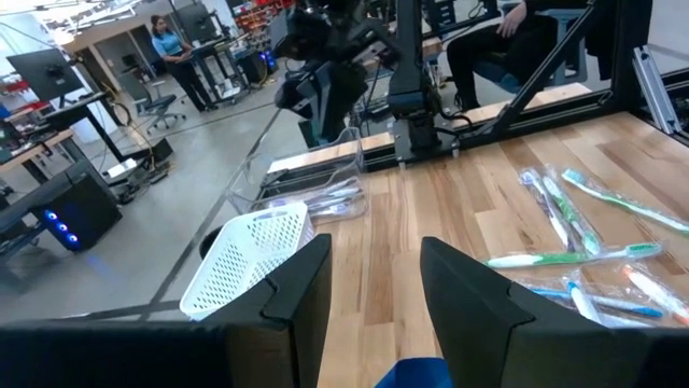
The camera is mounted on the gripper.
quick check: the surface at <108, 247> or the surface at <198, 22> closer to cam? The surface at <108, 247>.
How far does the camera sit from the surface at <180, 183>? A rough figure will do. Roughly 3.6m.
Now determine: the surface at <314, 158> or the surface at <50, 304>, which is farther from the camera? The surface at <50, 304>.
